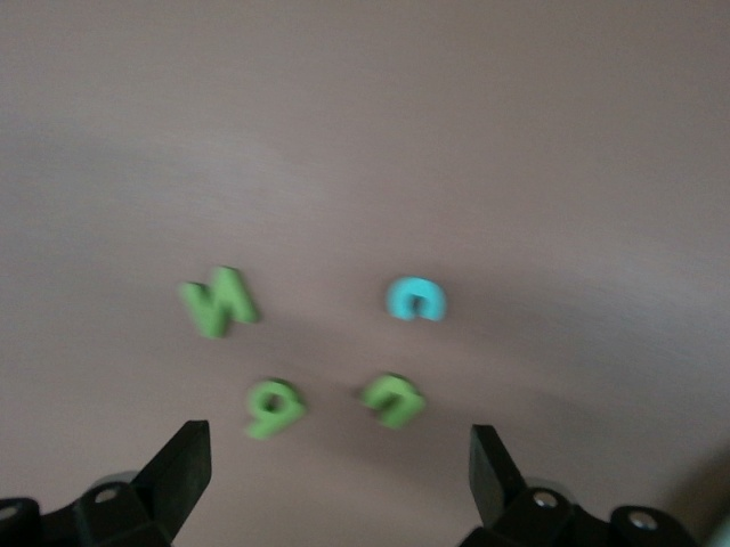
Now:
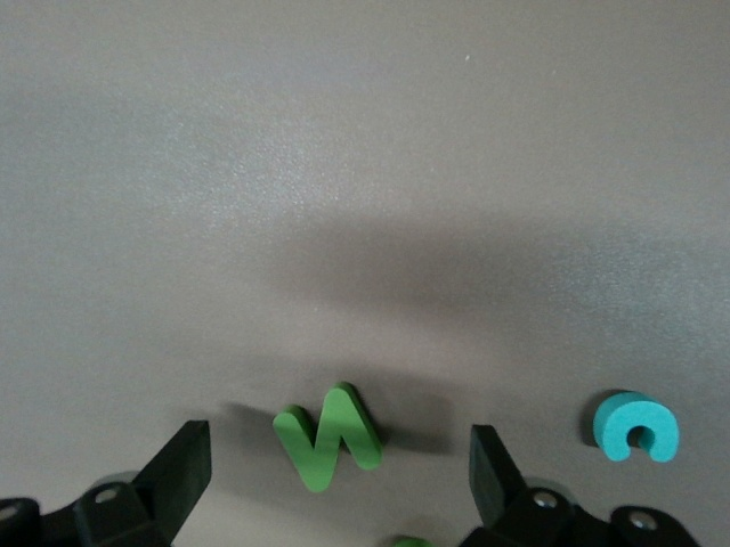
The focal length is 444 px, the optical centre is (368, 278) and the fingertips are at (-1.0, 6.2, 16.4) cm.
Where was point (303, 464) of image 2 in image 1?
[202, 318]
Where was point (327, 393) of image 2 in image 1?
[218, 270]
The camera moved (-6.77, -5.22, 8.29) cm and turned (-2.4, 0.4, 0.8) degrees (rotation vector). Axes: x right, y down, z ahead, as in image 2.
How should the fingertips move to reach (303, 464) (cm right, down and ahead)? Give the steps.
In image 1: (202, 318)
Lens distortion: small
Corrected for the turn = (202, 318) rotated by (2.4, -0.4, -0.8) degrees = (199, 302)
Parallax in y = 302 − 464 = -162 px
Pixels from centre = 302 − 278 = 24 px
Depth = (focal length × move down − pixels from centre × move ahead) / parallax = (444 × (-5.22) − 24 × 8.29) / (-162) = (-2317.68 − 198.96) / (-162) = -2516.64 / (-162) = 15.5 cm
Right of the camera = (x − centre x) × depth / focal length = (303 − 368) × 15.5 / 444 = -2.3 cm
Down from the camera = (y − centre y) × depth / focal length = (464 − 278) × 15.5 / 444 = 6.5 cm
Offset = (right, down, depth) − fingertips = (-2.3, 6.5, 15.5) − (-1.0, 6.2, 16.4) = (-1.3, 0.3, -0.9) cm
Would closing now pinch that exact spot? yes
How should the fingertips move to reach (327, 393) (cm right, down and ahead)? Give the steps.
In image 1: (218, 270)
Lens distortion: small
Corrected for the turn = (218, 270) rotated by (2.4, -0.4, -0.8) degrees = (214, 253)
Parallax in y = 253 − 393 = -140 px
Pixels from centre = 253 − 278 = -25 px
Depth = (focal length × move down − pixels from centre × move ahead) / parallax = (444 × (-5.22) − (-25) × 8.29) / (-140) = (-2317.68 − (-207.25)) / (-140) = -2110.43 / (-140) = 15.1 cm
Right of the camera = (x − centre x) × depth / focal length = (327 − 368) × 15.1 / 444 = -1.4 cm
Down from the camera = (y − centre y) × depth / focal length = (393 − 278) × 15.1 / 444 = 3.9 cm
Offset = (right, down, depth) − fingertips = (-1.4, 3.9, 15.1) − (-1.0, 6.2, 16.4) = (-0.4, -2.3, -1.3) cm
Would closing now pinch that exact spot? no
